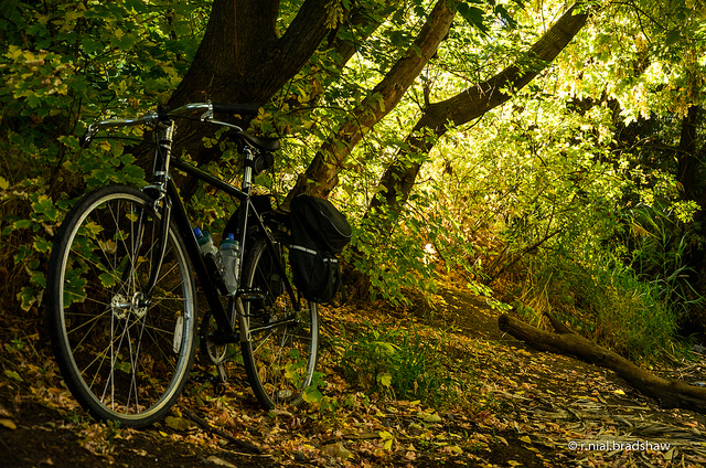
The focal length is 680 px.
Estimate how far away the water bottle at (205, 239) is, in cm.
316.2
